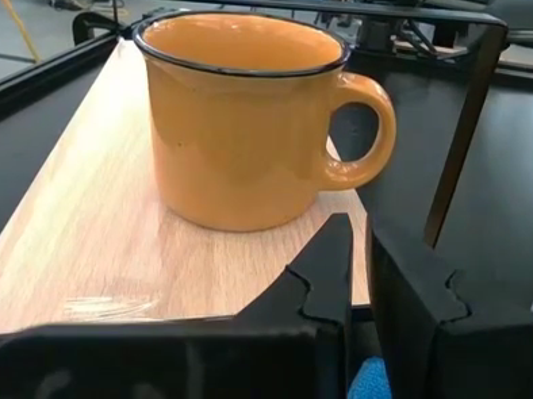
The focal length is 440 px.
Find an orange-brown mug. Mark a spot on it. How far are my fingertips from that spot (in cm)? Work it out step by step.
Where the fingertips would meet: pixel (359, 236), depth ≈ 11.0 cm
Orange-brown mug: pixel (250, 83), depth ≈ 18.7 cm
Ahead = object depth − fingertip depth = 18.7 − 11.0 = 7.7 cm
Right of the fingertips ≈ -3.9 cm
Down from the fingertips ≈ -5.2 cm
Total distance = √(ahead² + right² + down²) = √(7.7² + (-3.9)² + (-5.2)²) = 10.1 cm
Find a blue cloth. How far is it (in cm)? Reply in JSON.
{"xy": [367, 380], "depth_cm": 19.7}
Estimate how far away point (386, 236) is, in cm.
8.9
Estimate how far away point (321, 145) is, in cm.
23.7
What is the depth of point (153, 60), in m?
0.196
